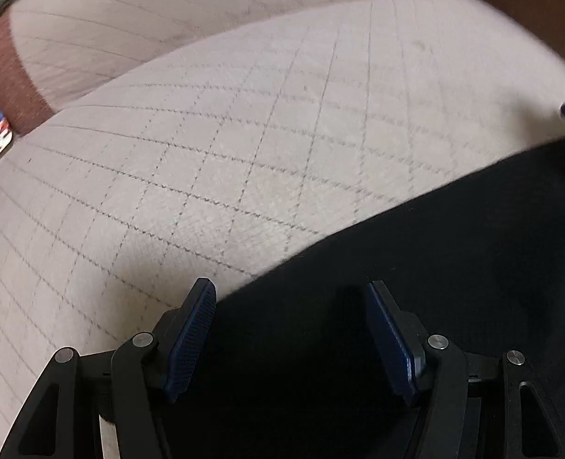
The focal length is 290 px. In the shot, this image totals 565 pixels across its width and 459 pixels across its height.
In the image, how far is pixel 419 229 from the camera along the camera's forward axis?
14.5 cm

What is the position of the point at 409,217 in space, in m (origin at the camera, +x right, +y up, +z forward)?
(0.072, 0.006, 0.150)

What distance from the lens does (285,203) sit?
0.551 feet

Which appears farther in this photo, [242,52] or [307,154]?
[242,52]

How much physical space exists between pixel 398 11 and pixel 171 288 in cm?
42.1

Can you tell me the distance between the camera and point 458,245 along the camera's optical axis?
0.449 ft

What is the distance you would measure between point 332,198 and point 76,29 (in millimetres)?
357

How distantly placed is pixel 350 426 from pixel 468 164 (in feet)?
0.601

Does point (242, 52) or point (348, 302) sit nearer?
point (348, 302)

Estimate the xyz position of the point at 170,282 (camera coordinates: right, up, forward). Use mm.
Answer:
(-64, -30, 152)

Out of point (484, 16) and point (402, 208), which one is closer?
point (402, 208)

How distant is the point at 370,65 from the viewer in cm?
22.2

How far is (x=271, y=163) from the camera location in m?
0.181

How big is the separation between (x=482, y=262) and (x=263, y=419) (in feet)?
0.455

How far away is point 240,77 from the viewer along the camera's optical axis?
0.227 meters

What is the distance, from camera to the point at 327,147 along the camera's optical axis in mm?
184

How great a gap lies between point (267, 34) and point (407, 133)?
0.660 feet

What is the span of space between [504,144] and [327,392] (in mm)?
227

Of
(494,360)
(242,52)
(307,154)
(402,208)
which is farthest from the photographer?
(242,52)

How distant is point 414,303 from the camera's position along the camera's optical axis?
4.99 inches

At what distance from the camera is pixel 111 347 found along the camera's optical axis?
0.445ft

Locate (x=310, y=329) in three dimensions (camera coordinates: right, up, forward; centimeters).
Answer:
(1.3, -4.7, 12.9)

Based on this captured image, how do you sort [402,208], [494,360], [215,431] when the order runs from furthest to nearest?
[402,208] > [215,431] > [494,360]
